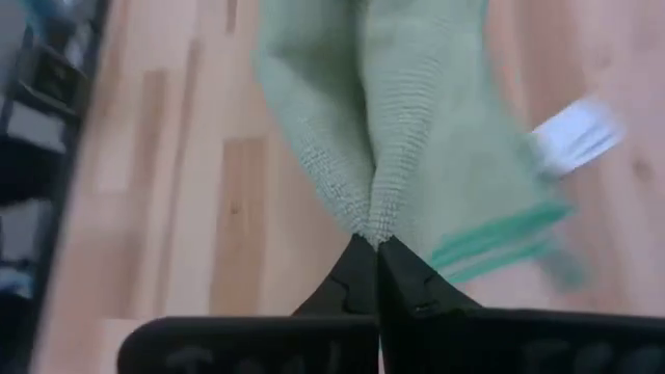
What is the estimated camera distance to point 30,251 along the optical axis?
273mm

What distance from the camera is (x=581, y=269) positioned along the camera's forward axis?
19.4 cm

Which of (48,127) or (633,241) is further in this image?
(48,127)

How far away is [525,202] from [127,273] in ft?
0.927

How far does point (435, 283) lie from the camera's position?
0.071 meters

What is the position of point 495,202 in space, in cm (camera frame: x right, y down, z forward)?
(9.5, 0.8, 19.9)

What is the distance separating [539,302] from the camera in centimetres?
19.4

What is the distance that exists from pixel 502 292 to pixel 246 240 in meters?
0.170

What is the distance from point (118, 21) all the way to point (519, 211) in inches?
15.37

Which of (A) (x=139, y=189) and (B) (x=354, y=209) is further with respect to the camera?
(A) (x=139, y=189)

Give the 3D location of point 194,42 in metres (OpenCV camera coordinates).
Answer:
(-0.125, -0.132, 0.301)

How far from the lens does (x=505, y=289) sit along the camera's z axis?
0.199m

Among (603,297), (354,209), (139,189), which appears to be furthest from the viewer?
(139,189)

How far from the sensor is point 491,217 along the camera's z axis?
19.9 centimetres

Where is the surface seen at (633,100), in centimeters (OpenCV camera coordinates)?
(18.8, -5.6, 21.1)

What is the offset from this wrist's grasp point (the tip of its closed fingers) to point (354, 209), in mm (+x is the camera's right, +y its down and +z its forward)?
(-4, -12, 2)

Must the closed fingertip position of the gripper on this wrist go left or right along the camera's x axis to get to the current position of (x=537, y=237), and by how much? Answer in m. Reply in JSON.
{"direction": "right", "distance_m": 0.112}

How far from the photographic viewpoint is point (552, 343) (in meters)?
0.035

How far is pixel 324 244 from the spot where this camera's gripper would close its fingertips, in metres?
0.123

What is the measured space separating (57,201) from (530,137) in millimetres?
375

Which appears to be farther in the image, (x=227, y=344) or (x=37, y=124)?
(x=37, y=124)

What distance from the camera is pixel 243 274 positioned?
23.6 centimetres

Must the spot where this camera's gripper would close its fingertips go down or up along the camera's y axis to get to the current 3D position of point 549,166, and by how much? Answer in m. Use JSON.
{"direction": "up", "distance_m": 0.033}

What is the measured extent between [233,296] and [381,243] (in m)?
0.171

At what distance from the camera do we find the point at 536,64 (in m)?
0.230

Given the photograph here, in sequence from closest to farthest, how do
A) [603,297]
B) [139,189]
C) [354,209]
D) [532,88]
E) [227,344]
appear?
[227,344] → [354,209] → [603,297] → [532,88] → [139,189]

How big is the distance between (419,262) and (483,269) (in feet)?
0.470
